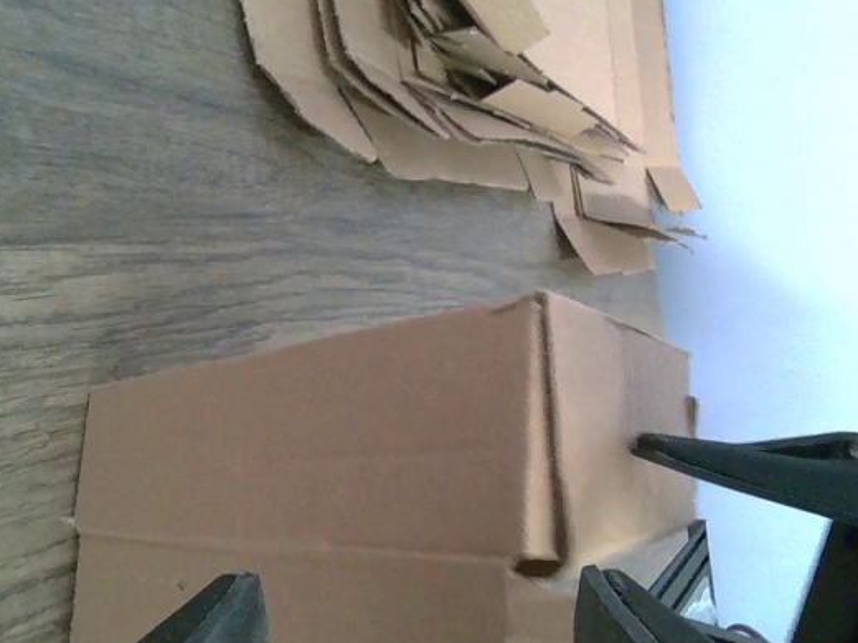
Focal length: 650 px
How far forward is the box at (408, 475), measured from the fingertips along where the gripper points, in millimeters? Reply in plain English.
Approximately 35 mm.

